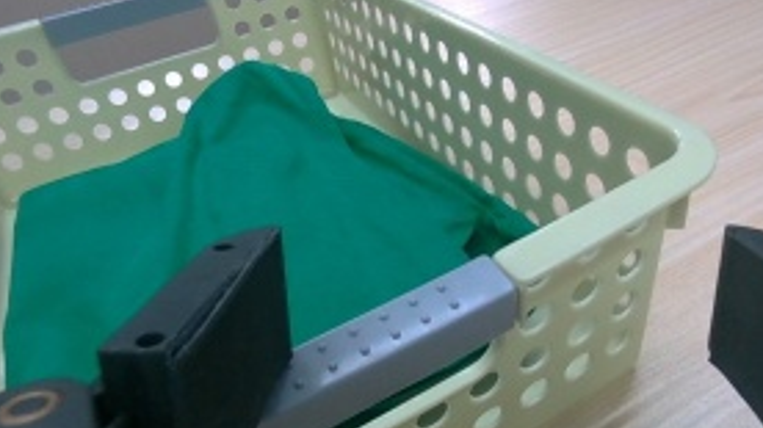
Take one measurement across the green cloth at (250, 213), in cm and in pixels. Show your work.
Physical span: about 17.6 cm
Edges: (6, 330), (400, 142)
Apparent span = sqrt((400 - 6)^2 + (330 - 142)^2) = 437 px
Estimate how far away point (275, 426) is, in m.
0.084
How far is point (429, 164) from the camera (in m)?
0.274
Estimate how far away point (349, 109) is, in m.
0.355
